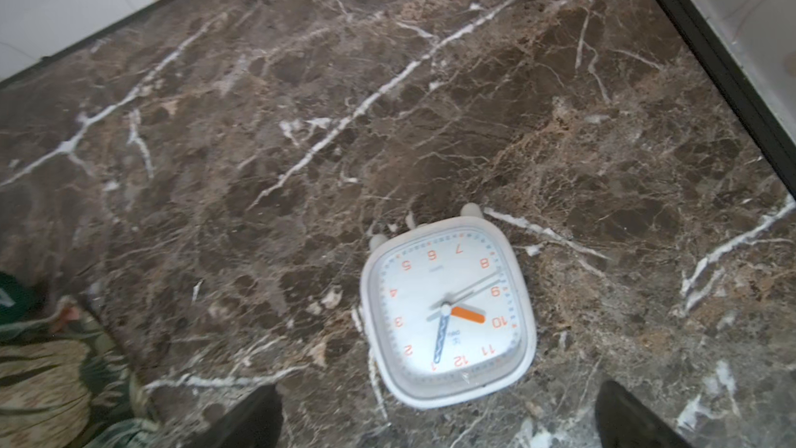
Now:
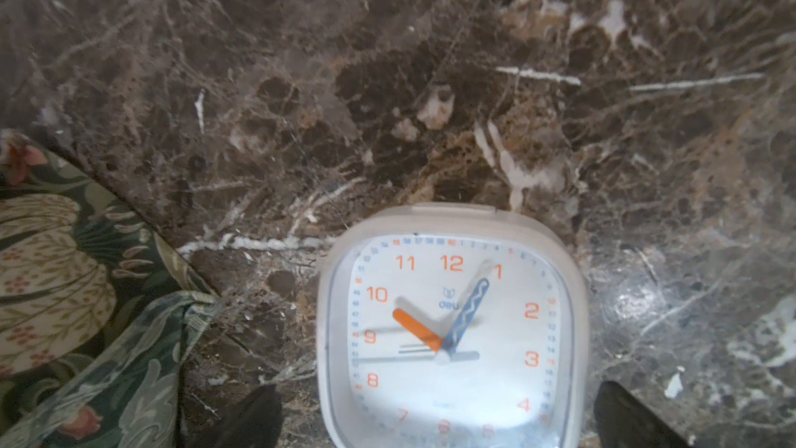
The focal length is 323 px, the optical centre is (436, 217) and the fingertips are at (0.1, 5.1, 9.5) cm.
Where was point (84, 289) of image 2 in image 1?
[70, 410]
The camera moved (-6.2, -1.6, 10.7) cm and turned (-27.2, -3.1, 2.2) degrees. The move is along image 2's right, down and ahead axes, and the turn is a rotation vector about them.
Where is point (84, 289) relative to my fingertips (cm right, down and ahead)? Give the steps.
Same point in image 1: (70, 410)
Lens distortion: small, but non-square pixels can throw off triangulation
Depth ≈ 14.6 cm
Right of the camera ≈ -16.0 cm
Down from the camera ≈ 3.1 cm
From the fingertips = (right, down, depth) − fingertips = (-16.0, 3.1, 14.6) − (0.1, 5.1, 9.5) = (-16.1, -2.0, 5.1) cm
Between the fingers? no
